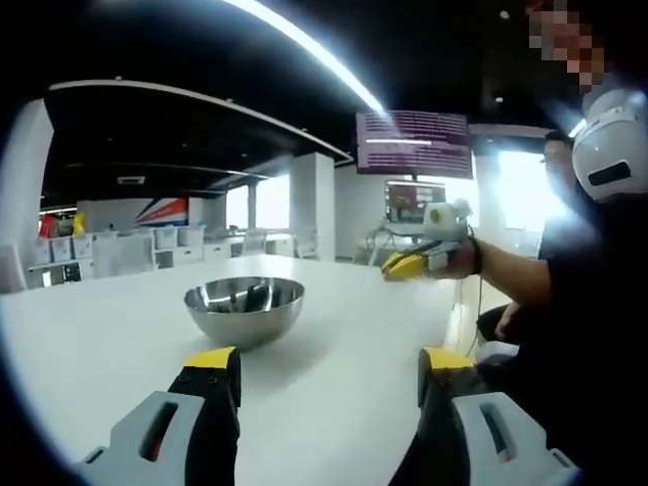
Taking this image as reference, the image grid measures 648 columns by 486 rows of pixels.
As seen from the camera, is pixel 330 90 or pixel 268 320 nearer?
pixel 268 320

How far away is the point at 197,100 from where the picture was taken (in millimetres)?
2184

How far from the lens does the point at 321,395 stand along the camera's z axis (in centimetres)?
20.2

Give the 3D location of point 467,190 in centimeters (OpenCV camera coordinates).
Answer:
(289.0, -108.0, 360.3)

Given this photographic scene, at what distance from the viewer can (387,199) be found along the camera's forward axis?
1.010 m

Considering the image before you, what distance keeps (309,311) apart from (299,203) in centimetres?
442.4

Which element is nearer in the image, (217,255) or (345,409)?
(345,409)

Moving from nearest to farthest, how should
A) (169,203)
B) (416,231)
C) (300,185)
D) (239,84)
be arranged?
1. (416,231)
2. (239,84)
3. (300,185)
4. (169,203)

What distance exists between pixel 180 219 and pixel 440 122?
6.970 meters

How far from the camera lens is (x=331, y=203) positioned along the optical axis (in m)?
4.900

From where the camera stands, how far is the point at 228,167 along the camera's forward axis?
16.603ft

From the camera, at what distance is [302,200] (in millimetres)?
4691

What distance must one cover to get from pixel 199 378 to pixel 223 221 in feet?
21.071

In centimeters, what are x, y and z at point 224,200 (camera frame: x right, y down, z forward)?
(-289.3, -126.1, 576.8)

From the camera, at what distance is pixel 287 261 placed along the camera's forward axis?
114.4 cm

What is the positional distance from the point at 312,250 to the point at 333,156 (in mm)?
2418

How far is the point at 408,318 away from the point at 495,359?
229 mm

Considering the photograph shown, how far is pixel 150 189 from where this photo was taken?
5.119 meters

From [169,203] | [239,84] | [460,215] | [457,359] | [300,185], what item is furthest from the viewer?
[169,203]

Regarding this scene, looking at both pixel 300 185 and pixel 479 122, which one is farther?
pixel 300 185

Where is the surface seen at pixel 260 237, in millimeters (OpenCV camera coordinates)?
(-864, -72, 2869)

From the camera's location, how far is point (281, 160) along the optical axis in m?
5.001

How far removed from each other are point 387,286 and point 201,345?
53.0 cm
